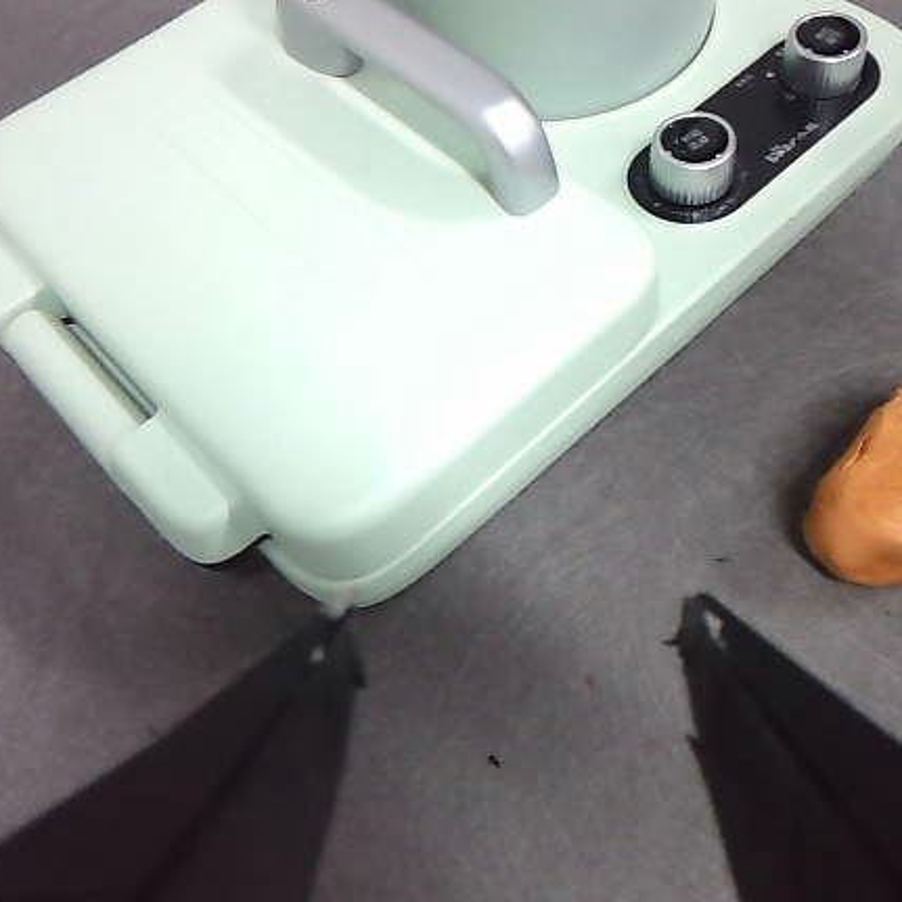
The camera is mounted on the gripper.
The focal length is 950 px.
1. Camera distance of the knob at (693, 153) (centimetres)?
About 37.0 centimetres from the camera.
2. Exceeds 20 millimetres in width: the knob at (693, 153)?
yes
